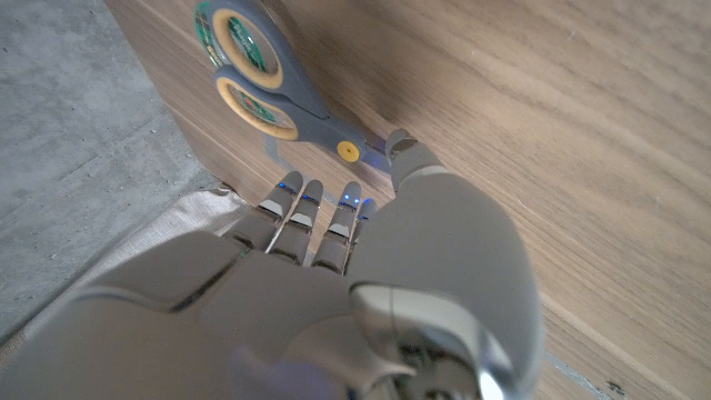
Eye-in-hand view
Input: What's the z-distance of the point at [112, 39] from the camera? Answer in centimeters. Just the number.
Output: 28.7
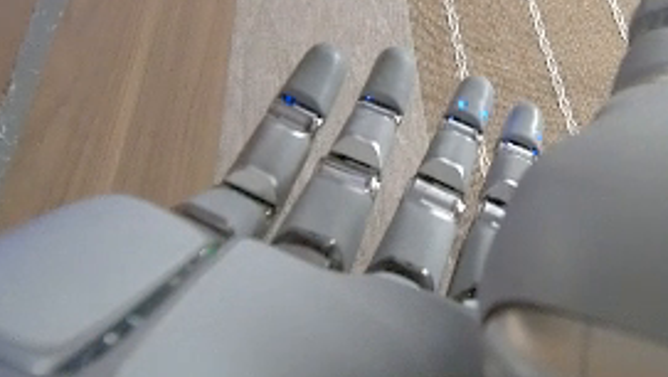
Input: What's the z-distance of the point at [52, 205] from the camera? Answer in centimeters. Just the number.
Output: 34.2
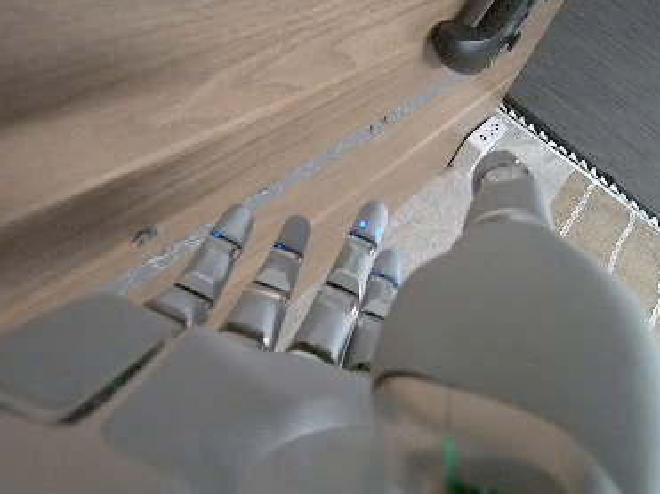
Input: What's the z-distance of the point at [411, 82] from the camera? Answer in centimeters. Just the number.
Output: 39.3
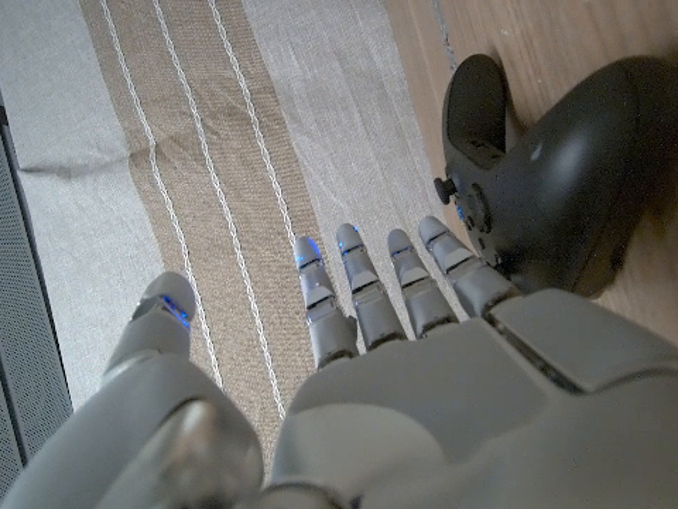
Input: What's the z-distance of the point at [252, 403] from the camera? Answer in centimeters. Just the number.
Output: 58.7
